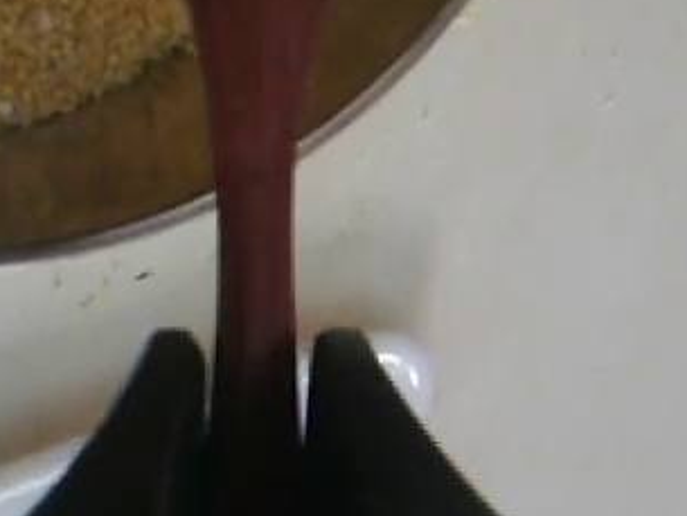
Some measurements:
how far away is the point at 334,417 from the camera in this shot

Close to 99 mm.

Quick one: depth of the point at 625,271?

365 mm, roughly.

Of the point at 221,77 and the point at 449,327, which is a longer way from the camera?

I'd go with the point at 449,327.

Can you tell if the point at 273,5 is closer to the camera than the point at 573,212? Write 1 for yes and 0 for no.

1

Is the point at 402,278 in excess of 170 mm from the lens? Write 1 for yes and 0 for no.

1

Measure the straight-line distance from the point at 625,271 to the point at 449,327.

Close to 72 mm.

